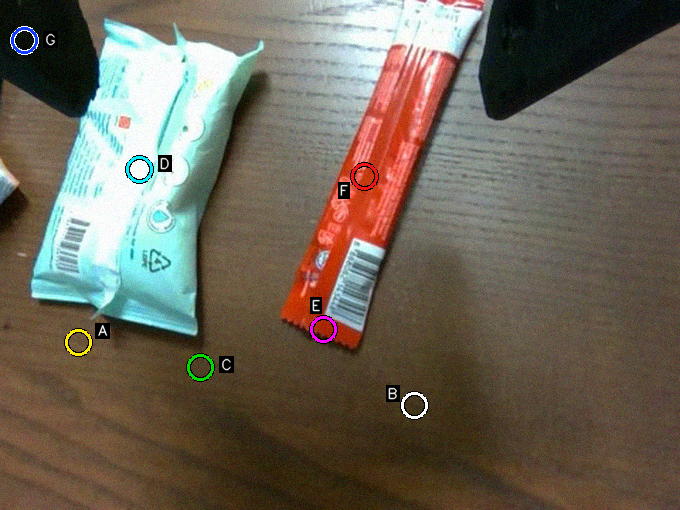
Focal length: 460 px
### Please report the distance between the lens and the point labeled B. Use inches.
7.0 in.

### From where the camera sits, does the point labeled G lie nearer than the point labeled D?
Yep.

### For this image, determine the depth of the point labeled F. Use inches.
7.4 in.

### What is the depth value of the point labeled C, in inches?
7.5 in.

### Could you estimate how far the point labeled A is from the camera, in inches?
7.8 in.

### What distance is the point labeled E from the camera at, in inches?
7.2 in.

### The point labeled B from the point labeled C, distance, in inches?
3.5 in.

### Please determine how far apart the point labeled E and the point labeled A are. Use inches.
4.5 in.

